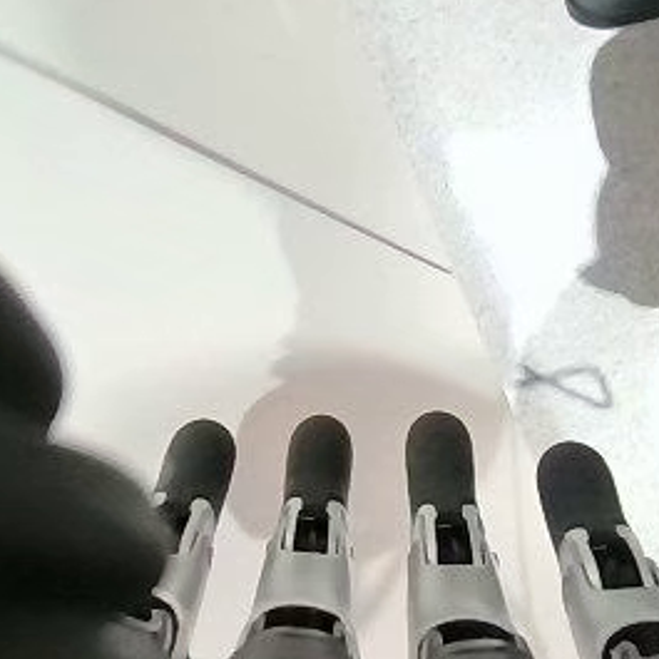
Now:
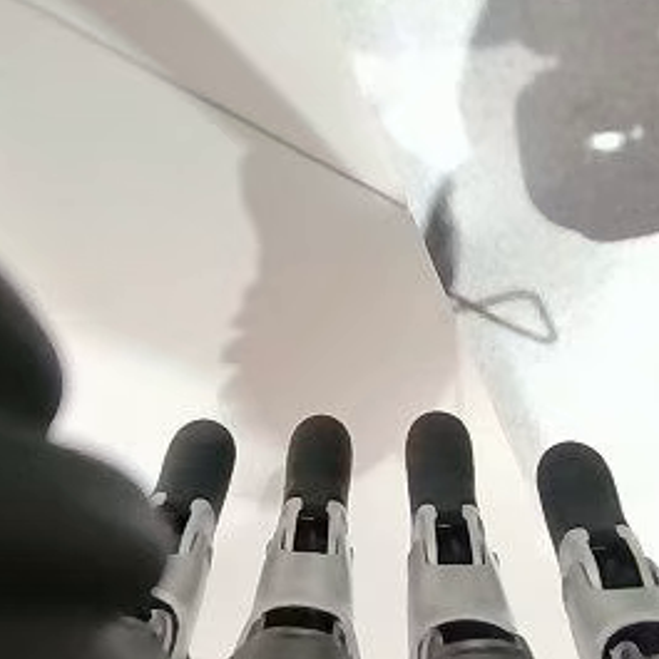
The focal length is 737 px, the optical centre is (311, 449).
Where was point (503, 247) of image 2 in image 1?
[548, 310]
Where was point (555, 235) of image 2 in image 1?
[602, 297]
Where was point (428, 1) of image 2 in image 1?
[470, 69]
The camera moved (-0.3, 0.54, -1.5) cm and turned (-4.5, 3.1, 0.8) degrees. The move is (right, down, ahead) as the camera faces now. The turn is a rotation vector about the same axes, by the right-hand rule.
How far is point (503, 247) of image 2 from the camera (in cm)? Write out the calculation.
Match in image 1: (548, 310)
Lens distortion: small
Without the rotation = (548, 310) rotated by (4.5, -3.1, -0.8) degrees = (506, 249)
Parallax in x = 506 - 503 = 3 px, too small to triangulate
Depth by eye ~ 54.0 cm
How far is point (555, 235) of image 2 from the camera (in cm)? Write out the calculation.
Match in image 1: (602, 297)
Lens distortion: small
Without the rotation = (602, 297) rotated by (4.5, -3.1, -0.8) degrees = (559, 235)
Parallax in x = 559 - 555 = 4 px, too small to triangulate
Depth by eye ~ 52.8 cm
